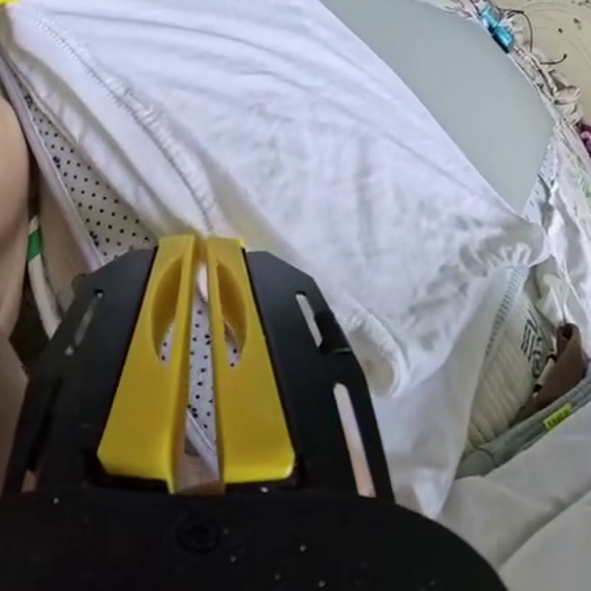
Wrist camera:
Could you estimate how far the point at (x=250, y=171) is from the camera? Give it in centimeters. around 23.7 cm
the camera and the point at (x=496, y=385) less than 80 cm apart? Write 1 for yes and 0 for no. 1
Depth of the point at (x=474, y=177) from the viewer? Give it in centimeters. around 42.3 cm
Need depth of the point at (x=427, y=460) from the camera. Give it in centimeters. around 25.2 cm
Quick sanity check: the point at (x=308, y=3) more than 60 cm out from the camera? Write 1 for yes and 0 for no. 0
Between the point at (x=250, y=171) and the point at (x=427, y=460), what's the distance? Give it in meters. around 0.234 m
